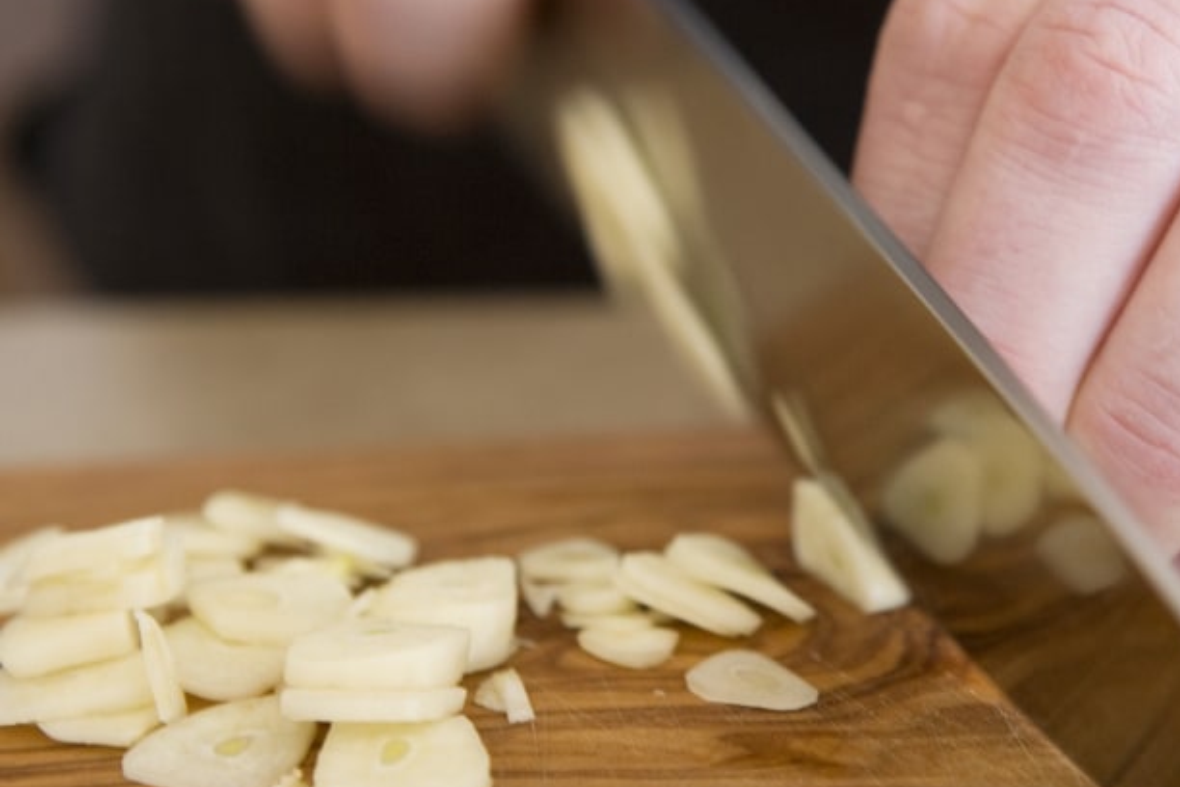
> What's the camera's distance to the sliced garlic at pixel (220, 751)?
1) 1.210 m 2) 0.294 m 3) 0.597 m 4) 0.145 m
2
